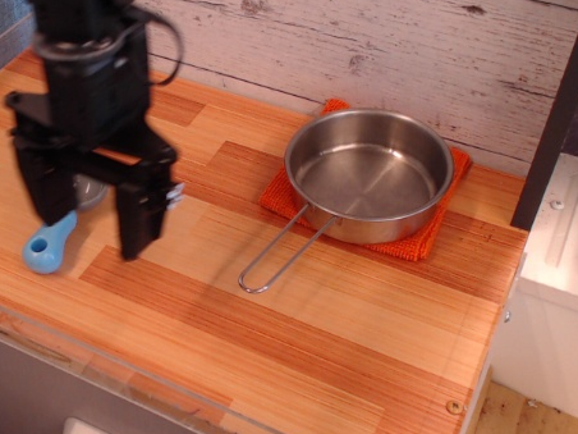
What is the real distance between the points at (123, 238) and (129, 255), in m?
0.010
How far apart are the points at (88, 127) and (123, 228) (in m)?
0.053
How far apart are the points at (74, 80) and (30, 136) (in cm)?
5.9
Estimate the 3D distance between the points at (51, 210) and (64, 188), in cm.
1.4
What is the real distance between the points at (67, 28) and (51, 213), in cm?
11.7
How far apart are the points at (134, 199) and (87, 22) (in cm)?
8.2
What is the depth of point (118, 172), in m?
0.373
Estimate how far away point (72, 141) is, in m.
0.366
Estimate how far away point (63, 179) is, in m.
0.416
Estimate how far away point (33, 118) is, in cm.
38.0
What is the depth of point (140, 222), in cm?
37.1
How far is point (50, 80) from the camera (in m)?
0.355
